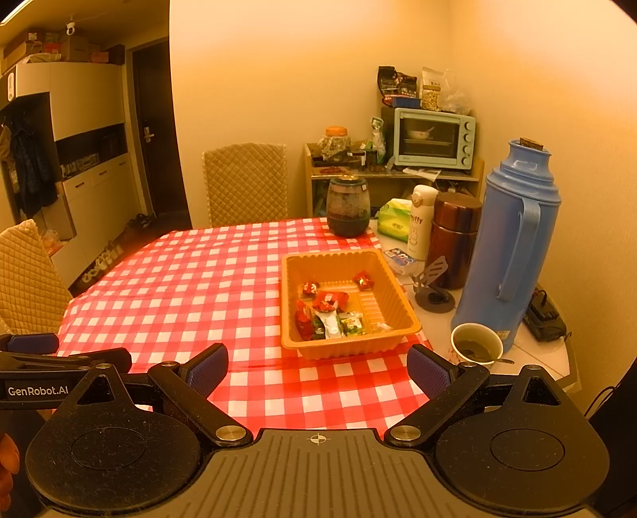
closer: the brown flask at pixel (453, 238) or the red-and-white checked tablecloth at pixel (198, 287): the brown flask
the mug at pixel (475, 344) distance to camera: 42.8 cm
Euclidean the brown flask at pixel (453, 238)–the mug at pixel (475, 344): 23.7 cm
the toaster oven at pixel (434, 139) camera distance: 131.5 cm
